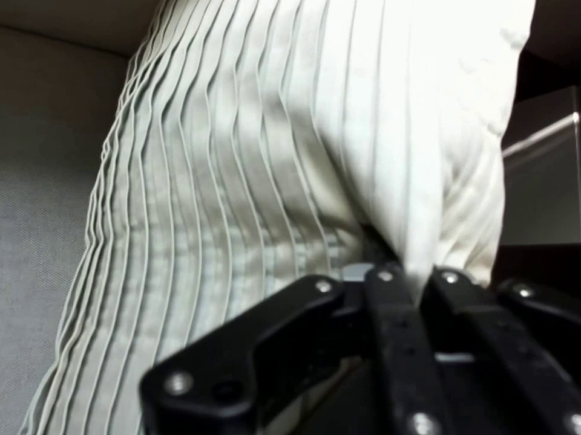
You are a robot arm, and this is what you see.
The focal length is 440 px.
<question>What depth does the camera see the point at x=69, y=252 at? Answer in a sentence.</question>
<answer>The camera is 13.6 in from the point at x=69, y=252.</answer>
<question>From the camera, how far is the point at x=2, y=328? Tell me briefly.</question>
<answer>About 12.3 in from the camera.</answer>
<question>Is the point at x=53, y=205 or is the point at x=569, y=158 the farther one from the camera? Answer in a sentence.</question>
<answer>That's the point at x=569, y=158.</answer>
